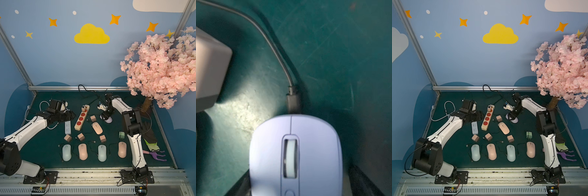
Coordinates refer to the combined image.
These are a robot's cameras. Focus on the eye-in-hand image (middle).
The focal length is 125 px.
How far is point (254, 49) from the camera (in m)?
0.088
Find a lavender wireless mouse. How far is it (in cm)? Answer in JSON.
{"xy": [296, 163], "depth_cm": 7.1}
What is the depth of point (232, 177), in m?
0.114
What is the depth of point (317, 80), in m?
0.087
